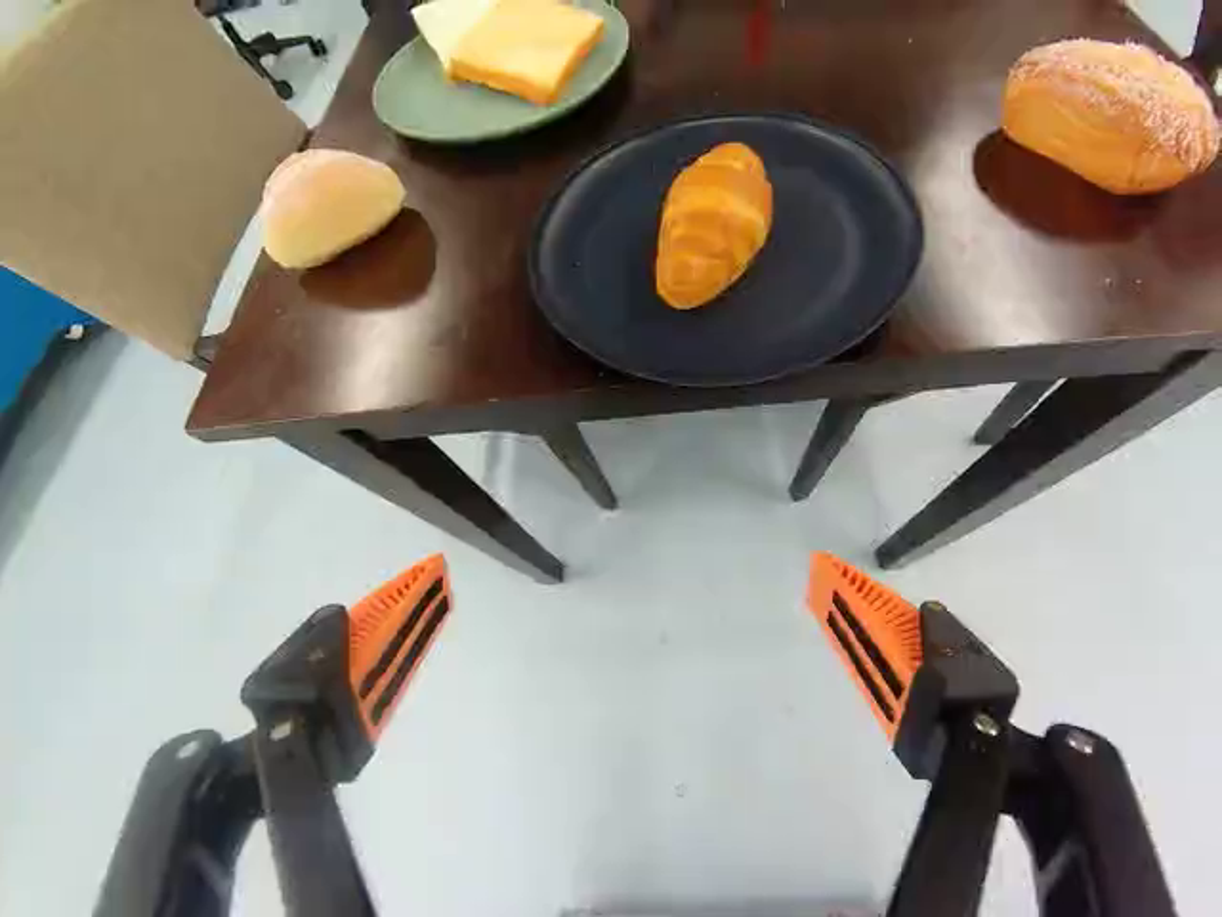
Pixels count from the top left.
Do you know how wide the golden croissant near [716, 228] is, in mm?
66 mm

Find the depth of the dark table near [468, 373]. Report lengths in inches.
11.1 in

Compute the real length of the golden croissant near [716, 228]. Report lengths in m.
0.094 m

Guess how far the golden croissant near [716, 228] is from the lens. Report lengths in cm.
25.8 cm

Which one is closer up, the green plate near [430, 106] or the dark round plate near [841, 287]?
the dark round plate

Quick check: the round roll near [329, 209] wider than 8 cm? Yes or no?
yes

